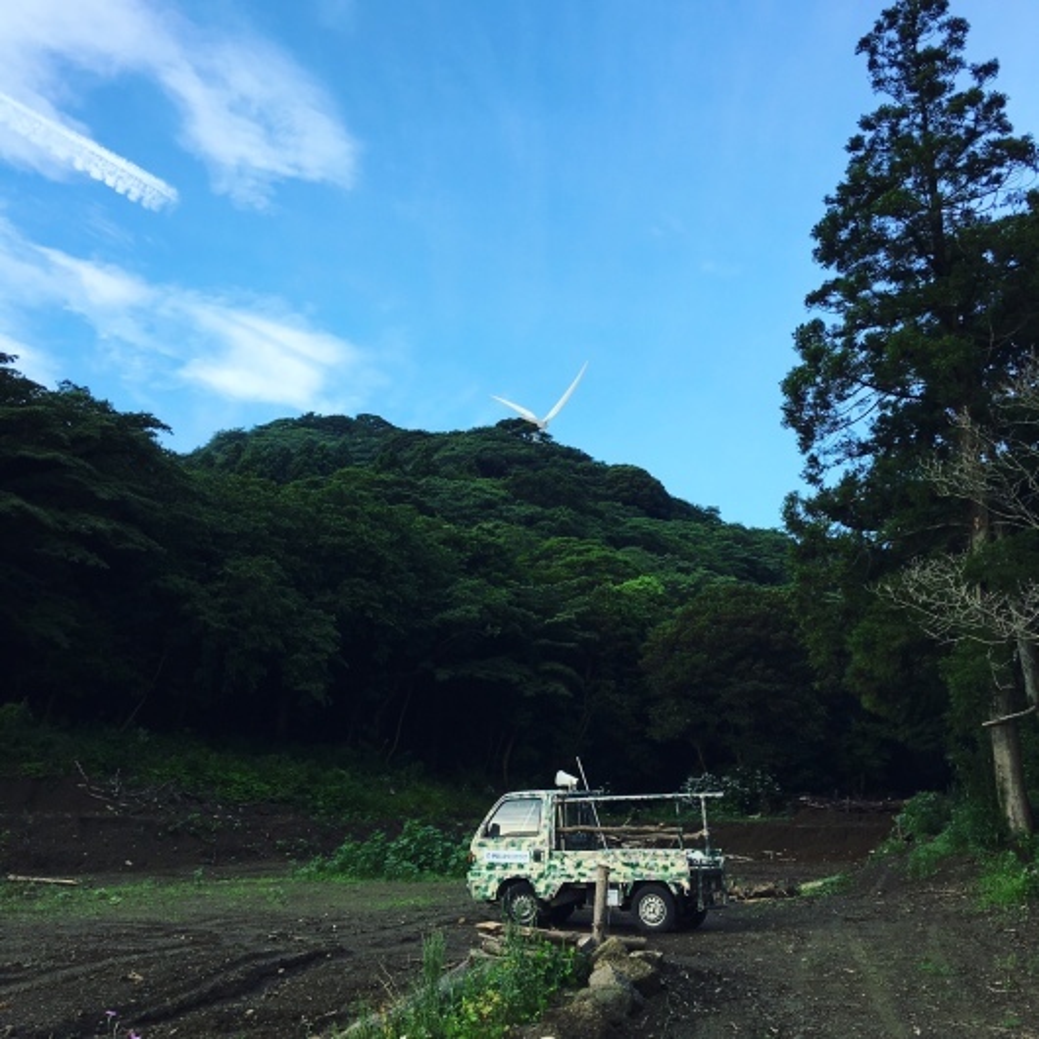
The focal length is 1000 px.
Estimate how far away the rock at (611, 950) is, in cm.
898.4
